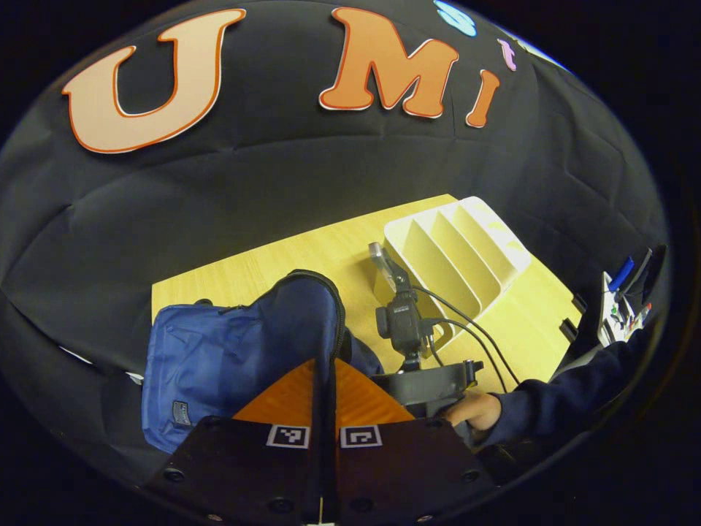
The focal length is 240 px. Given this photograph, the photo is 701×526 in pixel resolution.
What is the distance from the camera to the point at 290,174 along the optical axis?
1.532 feet

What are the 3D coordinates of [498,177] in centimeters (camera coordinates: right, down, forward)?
(85.6, -54.1, 104.6)

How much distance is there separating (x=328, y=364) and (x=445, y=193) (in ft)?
3.300

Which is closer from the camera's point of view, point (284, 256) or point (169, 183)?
point (169, 183)

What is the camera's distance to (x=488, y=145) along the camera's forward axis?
0.781 m

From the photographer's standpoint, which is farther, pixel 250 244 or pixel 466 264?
pixel 250 244

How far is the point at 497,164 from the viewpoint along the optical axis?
0.993m

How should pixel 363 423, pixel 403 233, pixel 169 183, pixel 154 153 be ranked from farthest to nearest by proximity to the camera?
pixel 403 233, pixel 169 183, pixel 154 153, pixel 363 423

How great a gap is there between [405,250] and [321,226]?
293mm

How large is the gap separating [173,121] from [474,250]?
63.4cm

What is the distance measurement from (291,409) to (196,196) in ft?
1.549

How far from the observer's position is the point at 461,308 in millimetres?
427

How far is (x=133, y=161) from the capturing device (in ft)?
0.770

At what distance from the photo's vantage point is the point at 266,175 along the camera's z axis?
43.6cm

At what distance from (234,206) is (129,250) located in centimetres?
28.9

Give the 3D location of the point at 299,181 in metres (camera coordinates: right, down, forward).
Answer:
(-0.111, -0.213, 0.497)

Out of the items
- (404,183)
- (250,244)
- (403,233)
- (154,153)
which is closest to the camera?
(154,153)

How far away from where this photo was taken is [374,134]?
470 mm

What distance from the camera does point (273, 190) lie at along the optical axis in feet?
1.575

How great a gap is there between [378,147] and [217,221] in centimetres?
44.2

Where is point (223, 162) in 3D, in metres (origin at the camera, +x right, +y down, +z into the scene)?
(-0.230, -0.217, 0.351)

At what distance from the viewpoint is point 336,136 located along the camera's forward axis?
0.430m

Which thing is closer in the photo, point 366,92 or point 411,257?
point 366,92
